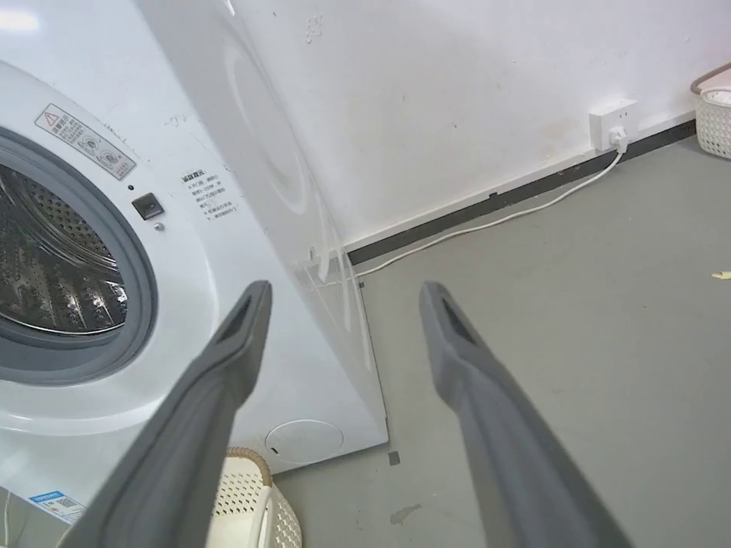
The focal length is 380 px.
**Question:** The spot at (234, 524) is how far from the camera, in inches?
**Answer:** 21.8

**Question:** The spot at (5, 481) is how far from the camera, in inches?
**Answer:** 20.6

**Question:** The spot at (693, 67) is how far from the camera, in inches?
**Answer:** 33.9

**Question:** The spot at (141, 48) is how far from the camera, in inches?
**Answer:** 10.1

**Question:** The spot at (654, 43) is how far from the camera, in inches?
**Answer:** 32.4

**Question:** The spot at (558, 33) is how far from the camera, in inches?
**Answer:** 31.0

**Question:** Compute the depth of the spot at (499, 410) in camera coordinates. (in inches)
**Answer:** 2.9

